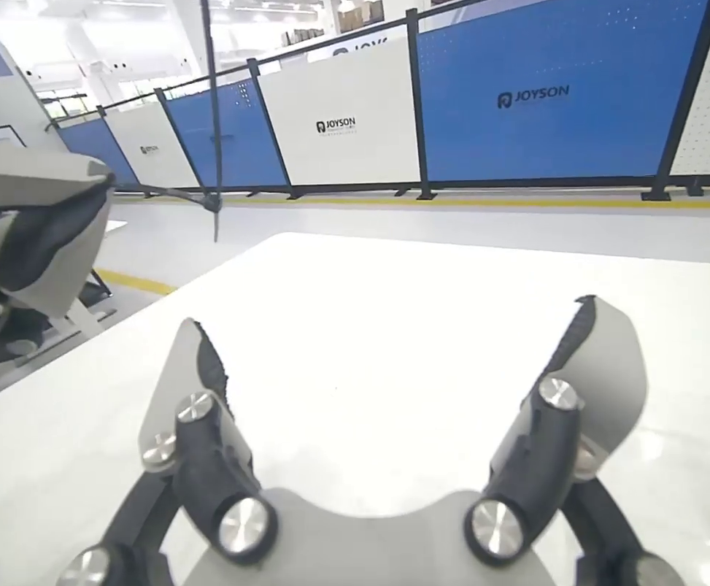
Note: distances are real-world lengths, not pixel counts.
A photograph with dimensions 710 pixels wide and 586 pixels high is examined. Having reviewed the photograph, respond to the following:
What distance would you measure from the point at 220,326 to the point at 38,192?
1.142ft

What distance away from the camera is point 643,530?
162 mm

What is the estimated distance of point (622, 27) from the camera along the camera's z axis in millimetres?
1196

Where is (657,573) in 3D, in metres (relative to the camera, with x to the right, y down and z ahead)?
(0.059, 0.054, 0.055)

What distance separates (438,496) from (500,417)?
0.078 meters

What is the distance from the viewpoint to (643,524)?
0.164m

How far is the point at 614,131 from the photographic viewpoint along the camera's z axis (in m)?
1.375

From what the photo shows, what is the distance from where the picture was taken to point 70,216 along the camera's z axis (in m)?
0.120

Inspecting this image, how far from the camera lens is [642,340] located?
26.1 centimetres

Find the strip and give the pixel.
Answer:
(160, 193)

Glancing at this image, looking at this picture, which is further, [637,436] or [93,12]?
[93,12]

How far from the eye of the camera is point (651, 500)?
0.172 metres

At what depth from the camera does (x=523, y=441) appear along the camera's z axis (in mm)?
66

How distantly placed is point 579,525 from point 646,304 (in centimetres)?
33.6

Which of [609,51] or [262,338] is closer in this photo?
[262,338]

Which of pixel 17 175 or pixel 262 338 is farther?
pixel 262 338

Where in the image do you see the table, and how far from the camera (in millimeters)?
[419,284], 420 millimeters

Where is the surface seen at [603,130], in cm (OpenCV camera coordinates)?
(118.7, -77.1, 140.1)

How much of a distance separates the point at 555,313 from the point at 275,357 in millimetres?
309
